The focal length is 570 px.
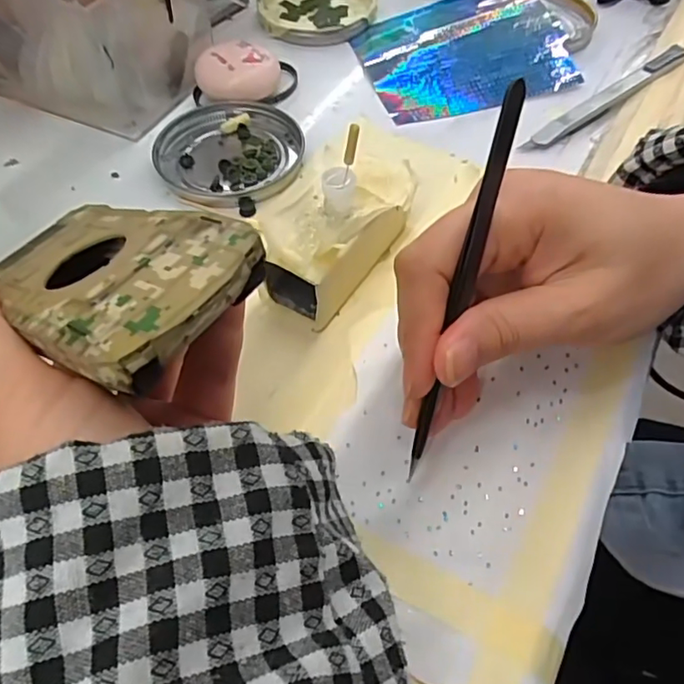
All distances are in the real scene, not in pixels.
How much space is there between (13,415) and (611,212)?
176 millimetres

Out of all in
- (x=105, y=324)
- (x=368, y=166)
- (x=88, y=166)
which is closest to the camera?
(x=105, y=324)

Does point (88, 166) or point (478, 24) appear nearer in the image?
point (88, 166)

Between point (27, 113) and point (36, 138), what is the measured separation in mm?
28

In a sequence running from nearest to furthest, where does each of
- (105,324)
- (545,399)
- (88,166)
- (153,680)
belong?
1. (153,680)
2. (105,324)
3. (545,399)
4. (88,166)

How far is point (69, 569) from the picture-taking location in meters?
0.096

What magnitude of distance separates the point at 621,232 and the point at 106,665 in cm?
17.8

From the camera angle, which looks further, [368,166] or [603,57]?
[603,57]

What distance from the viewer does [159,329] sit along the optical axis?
4.63 inches

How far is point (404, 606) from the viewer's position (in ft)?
0.595

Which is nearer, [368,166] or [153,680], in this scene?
[153,680]

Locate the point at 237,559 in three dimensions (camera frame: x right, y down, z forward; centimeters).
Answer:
(-1.9, 4.1, 10.4)

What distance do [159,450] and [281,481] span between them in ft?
0.082

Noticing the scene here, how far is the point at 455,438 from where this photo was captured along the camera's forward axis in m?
0.217

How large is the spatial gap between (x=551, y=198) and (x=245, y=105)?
0.219 m

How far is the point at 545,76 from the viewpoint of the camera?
0.356 meters

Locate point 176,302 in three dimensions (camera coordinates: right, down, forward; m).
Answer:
(-0.035, -0.008, 0.122)

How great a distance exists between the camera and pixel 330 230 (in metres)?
0.237

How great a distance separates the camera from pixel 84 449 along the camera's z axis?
0.346 ft

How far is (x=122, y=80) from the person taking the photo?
31.4cm

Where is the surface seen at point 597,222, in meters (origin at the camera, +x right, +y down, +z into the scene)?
(0.081, -0.037, 0.178)

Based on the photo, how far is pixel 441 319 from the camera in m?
0.177

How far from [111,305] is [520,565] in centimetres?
15.3
